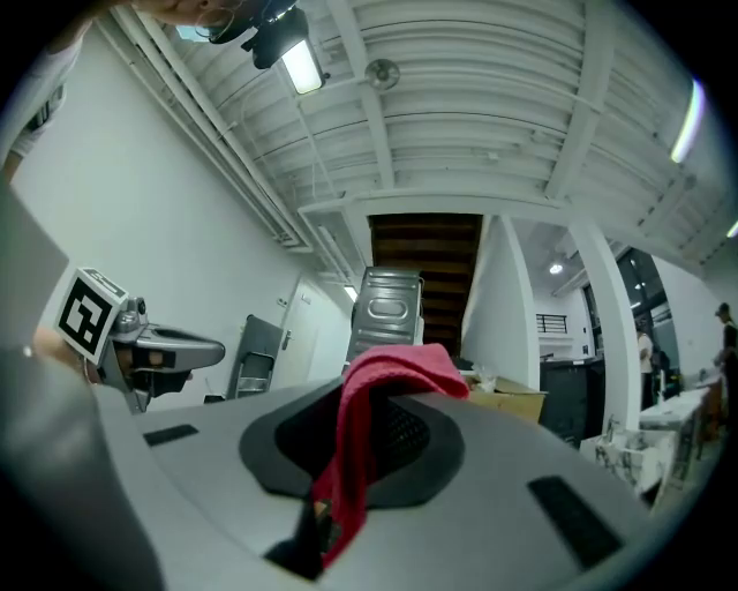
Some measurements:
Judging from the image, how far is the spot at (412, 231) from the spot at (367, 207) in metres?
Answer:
0.6 metres
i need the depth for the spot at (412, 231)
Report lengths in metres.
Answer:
1.9 metres
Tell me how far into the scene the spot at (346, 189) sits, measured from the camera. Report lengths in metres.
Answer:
1.8 metres
